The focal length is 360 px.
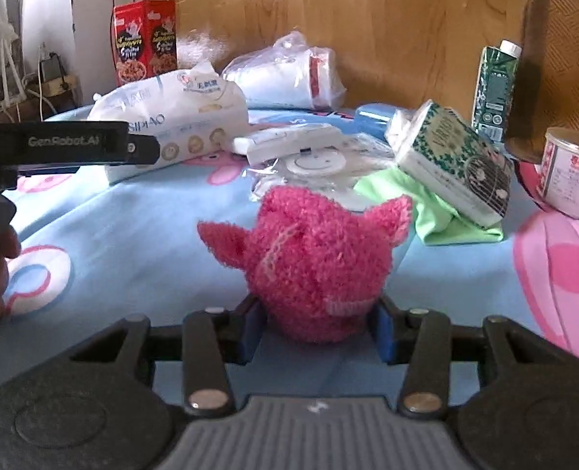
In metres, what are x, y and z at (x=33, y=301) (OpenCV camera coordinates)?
(-0.156, 0.043, 0.178)

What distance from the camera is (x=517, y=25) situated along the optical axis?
370 millimetres

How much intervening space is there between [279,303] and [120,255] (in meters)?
0.143

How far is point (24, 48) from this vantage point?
796mm

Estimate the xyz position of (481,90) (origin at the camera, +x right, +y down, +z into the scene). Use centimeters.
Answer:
(24.6, -18.5, 39.2)

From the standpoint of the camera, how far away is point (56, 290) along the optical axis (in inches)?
7.34

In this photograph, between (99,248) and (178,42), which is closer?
(99,248)

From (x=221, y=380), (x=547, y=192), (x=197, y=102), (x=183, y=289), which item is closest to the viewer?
(x=221, y=380)

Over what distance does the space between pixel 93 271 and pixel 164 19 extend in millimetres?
533

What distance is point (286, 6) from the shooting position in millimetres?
539

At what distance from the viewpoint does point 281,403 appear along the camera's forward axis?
0.058 m

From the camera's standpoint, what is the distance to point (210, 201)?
268mm

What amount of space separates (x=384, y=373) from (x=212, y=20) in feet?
2.350

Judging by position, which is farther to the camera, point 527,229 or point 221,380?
point 527,229

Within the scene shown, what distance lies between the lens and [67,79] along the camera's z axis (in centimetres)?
68.0

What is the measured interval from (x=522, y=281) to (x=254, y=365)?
0.147 metres

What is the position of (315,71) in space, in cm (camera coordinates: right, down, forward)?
(3.3, -22.2, 45.7)

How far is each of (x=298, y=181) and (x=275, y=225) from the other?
0.143 meters

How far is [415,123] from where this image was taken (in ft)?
0.701

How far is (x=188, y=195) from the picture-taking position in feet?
0.914

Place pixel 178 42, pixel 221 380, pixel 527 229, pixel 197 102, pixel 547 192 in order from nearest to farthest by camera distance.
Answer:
pixel 221 380
pixel 527 229
pixel 547 192
pixel 197 102
pixel 178 42

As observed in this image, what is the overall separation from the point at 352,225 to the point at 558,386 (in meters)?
0.079

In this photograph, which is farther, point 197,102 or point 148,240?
point 197,102
